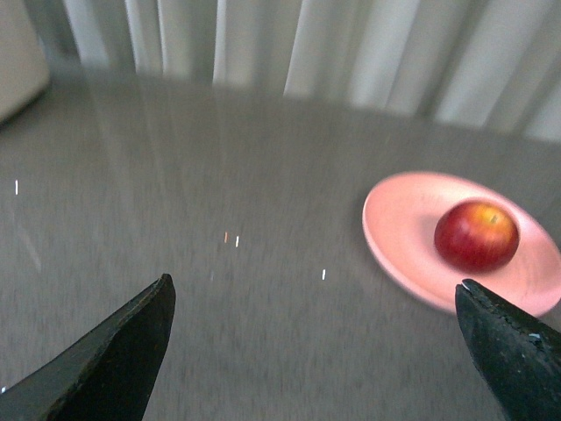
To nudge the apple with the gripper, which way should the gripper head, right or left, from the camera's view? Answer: right
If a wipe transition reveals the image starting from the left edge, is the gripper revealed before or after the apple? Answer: before
